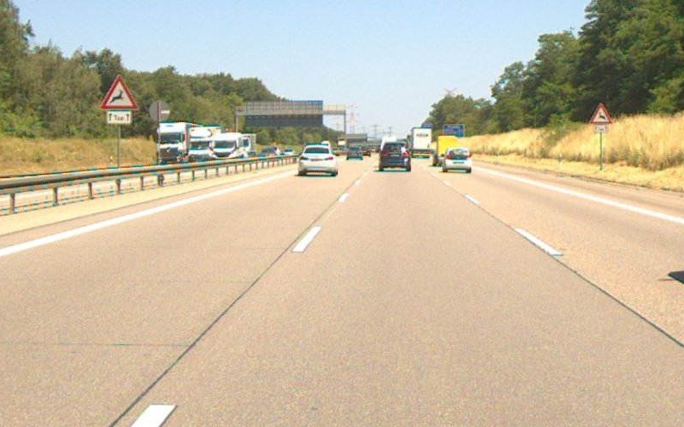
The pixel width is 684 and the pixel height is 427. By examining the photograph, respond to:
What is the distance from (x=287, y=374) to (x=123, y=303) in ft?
14.7

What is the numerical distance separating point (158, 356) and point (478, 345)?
7.77 feet

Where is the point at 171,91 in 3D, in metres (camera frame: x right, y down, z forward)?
(-5.26, -3.61, 43.19)

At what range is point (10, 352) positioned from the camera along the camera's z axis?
10.3 metres

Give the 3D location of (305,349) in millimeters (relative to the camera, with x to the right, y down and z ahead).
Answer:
(-268, 957, 10415)

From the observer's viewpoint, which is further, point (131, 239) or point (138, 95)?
point (138, 95)

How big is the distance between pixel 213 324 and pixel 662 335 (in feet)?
12.2

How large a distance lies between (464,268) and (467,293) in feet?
10.1

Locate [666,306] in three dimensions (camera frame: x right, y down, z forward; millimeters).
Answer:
(3103, 854, 13213)

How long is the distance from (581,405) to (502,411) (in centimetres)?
49

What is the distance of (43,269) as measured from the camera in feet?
55.1

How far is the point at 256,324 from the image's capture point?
11777mm

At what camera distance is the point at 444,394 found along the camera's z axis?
28.1 feet

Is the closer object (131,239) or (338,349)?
(338,349)

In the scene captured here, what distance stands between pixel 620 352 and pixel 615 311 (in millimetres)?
2546

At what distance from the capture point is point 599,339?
10.8 meters

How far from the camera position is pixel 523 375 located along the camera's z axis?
30.3 feet

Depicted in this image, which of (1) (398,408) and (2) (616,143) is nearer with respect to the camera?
(1) (398,408)

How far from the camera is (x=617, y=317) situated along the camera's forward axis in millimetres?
12443

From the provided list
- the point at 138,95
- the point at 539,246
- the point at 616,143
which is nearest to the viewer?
the point at 539,246

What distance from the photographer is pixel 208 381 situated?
9.08m

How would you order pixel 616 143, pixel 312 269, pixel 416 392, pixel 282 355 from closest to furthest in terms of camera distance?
pixel 416 392, pixel 282 355, pixel 312 269, pixel 616 143

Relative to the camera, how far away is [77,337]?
11.0m
